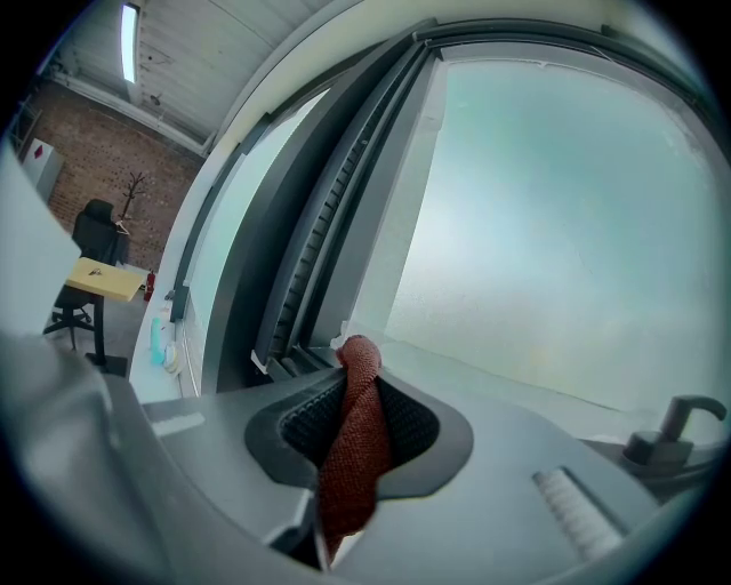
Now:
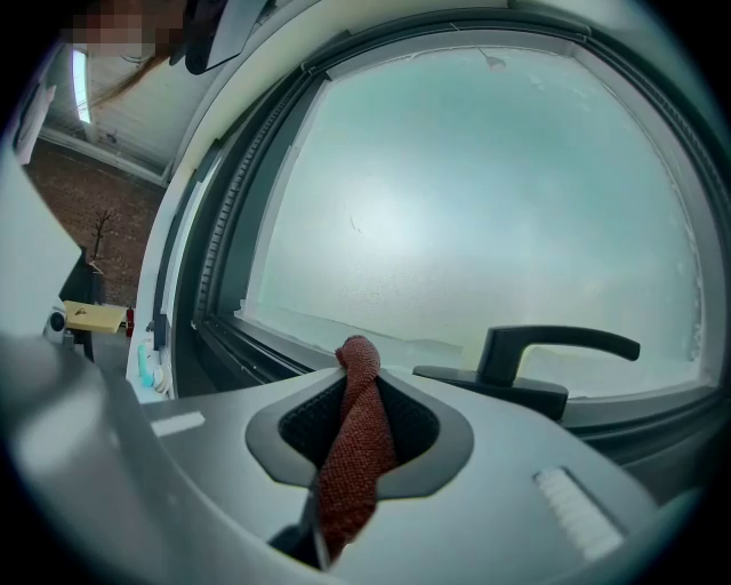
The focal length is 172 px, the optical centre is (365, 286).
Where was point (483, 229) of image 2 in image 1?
out of view
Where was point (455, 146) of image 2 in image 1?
out of view
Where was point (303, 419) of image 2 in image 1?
on the gripper
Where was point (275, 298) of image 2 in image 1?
[435, 340]
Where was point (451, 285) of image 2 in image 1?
out of view
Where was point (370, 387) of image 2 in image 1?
on the gripper
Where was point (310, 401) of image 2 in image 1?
on the gripper
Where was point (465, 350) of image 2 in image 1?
out of view
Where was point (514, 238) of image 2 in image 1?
out of view
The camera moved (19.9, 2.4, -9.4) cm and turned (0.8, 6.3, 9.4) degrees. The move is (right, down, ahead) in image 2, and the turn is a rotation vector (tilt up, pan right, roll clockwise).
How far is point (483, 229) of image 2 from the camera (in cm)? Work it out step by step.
Match in image 1: out of view, so can't triangulate
Estimated depth ≈ 14.0 cm
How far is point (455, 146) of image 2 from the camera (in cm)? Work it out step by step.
Match in image 1: out of view, so can't triangulate
Estimated depth ≈ 16.3 cm
